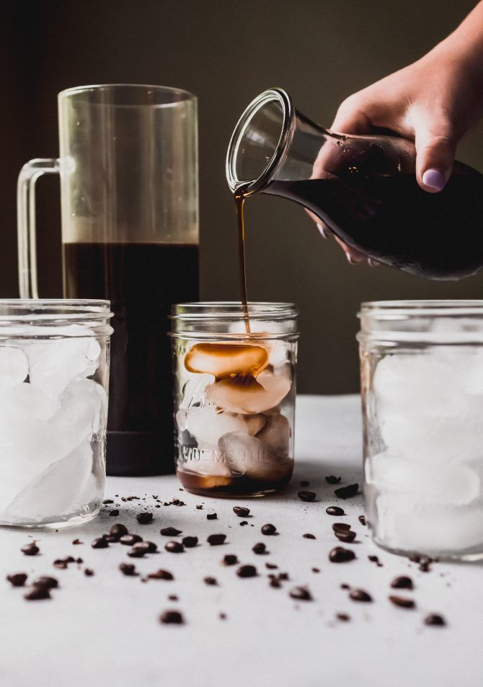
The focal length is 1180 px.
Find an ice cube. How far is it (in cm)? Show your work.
Location: (58, 489)
Edges: (14, 520), (91, 463)
Size in the image = √((91 - 14)² + (520 - 463)²) = 96 px
Real size ≈ 4.7 cm
Distance = focal length · real size / size in the image = 1180 · 4.7 / 96 = 57.8 cm
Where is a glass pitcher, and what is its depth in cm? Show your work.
Location: (127, 243)
Edges: (115, 84), (141, 473)
Size in the image = √((141 - 115)² + (473 - 84)²) = 390 px
Real size ≈ 22.9 cm
Distance = focal length · real size / size in the image = 1180 · 22.9 / 390 = 69.3 cm
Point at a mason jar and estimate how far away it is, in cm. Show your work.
Location: (234, 396)
Edges: (234, 303), (234, 495)
Size in the image = 495 - 303 = 192 px
Real size ≈ 10.3 cm
Distance = focal length · real size / size in the image = 1180 · 10.3 / 192 = 63.3 cm
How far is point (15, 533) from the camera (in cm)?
58.0
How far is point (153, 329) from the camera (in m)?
0.70
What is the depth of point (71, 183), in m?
0.70
